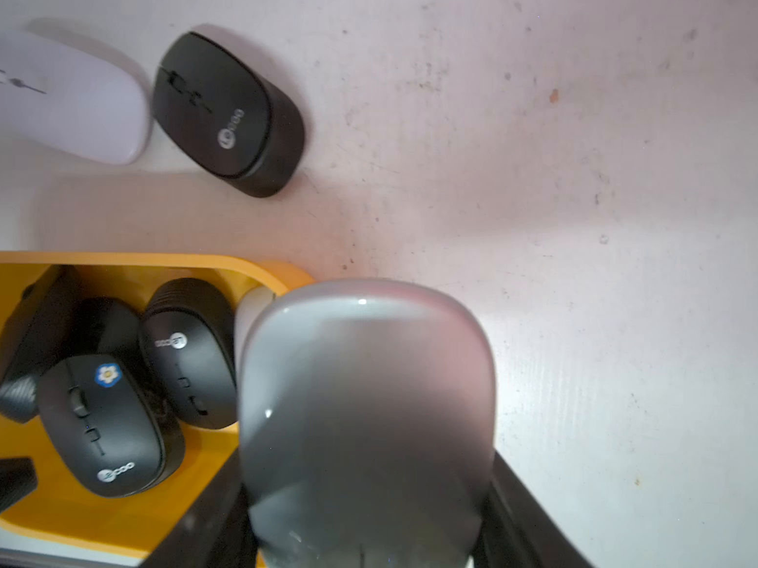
Operator: From the image, estimate how long the back-to-front black mouse at (111, 425) really is.
a) 0.148 m
b) 0.090 m
Robot: b
